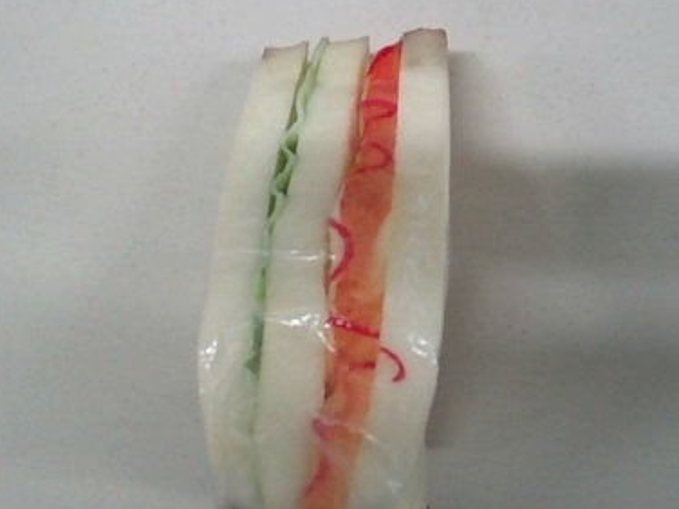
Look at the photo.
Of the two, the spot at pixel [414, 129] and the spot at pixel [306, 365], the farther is the spot at pixel [414, 129].
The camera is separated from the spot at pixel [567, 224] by 20.2 cm.
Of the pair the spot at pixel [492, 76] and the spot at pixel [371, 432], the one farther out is the spot at pixel [492, 76].
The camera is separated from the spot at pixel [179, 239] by 22.2 cm.
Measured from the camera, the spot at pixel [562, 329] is 21.1 cm away.
